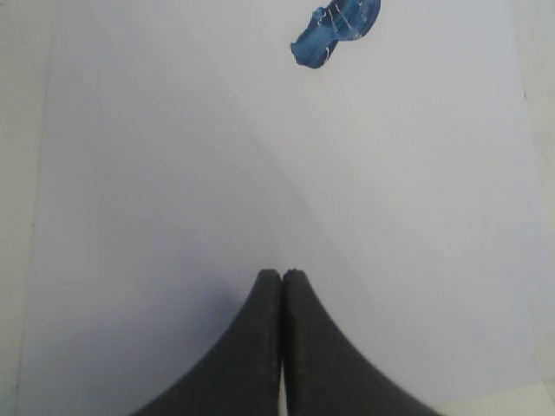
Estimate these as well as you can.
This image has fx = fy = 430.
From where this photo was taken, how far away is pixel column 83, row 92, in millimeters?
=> around 126 mm
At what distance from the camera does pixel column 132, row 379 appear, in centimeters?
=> around 11.1 cm
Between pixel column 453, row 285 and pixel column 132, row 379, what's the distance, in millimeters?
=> around 128 mm
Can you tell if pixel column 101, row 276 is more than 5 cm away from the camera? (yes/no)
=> yes
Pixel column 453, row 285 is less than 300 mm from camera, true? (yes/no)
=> yes
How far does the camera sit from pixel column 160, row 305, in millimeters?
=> around 121 mm
